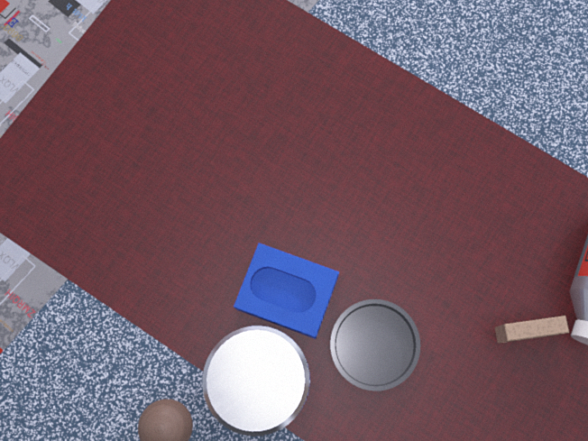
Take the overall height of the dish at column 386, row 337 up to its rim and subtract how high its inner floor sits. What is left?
0.9 cm
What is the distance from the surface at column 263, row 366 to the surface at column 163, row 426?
8.8 cm
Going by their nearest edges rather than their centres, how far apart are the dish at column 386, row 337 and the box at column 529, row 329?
6.6 cm
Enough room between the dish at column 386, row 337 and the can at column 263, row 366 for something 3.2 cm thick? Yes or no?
no
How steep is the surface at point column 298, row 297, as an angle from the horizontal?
0 deg
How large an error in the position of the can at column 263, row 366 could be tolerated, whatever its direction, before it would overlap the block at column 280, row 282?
0.5 cm
